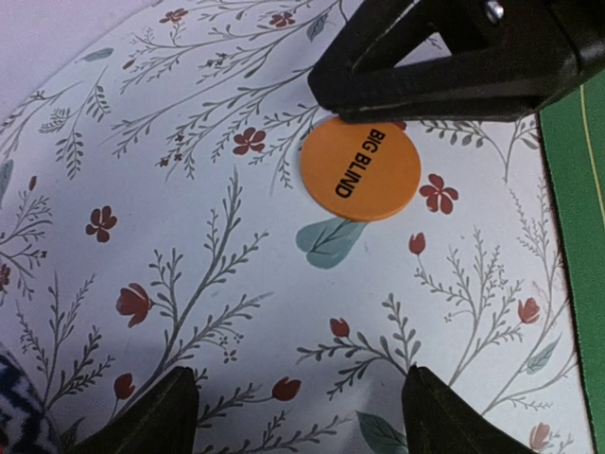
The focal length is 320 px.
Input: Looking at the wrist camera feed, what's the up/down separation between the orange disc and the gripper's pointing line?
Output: up: 0.05 meters
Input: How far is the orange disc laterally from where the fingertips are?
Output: right: 0.02 meters
